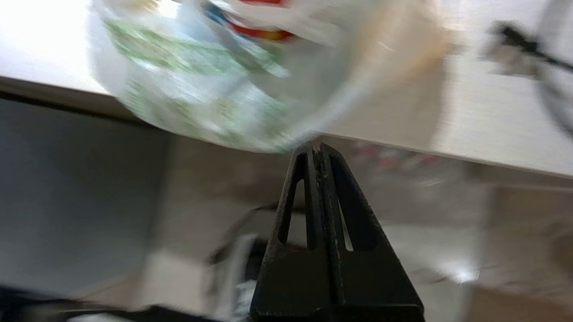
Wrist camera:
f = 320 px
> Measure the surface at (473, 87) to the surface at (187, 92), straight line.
Approximately 12.1in.
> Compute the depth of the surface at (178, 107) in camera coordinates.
Approximately 12.8in.
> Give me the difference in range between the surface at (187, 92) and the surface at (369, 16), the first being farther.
Approximately 1.9in.
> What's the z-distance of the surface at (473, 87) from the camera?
Approximately 13.8in.
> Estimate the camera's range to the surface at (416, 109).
Approximately 14.5in.
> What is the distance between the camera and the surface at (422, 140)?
Approximately 14.3in.
